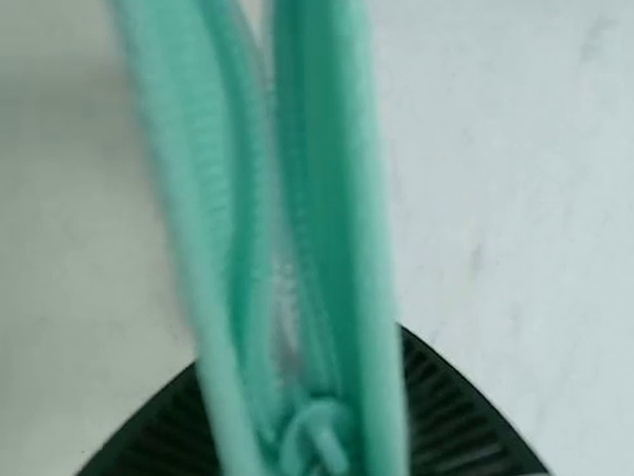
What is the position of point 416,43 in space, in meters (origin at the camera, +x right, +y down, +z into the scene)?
(0.041, -0.080, 0.241)

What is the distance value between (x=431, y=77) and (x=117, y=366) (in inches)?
6.81

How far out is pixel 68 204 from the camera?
9.33 inches

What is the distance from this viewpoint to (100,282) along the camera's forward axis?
0.781ft

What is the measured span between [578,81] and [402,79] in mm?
76

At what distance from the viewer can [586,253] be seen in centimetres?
24.7

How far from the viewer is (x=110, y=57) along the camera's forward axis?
23.6cm

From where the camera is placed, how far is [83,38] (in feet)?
0.772

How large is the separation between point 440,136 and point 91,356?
0.166 metres

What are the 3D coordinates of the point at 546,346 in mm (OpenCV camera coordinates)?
(101, 48, 248)

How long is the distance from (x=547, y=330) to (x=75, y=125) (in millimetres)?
211

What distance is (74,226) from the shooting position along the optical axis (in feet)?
0.778

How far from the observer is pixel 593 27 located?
244 millimetres

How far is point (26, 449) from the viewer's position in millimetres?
238
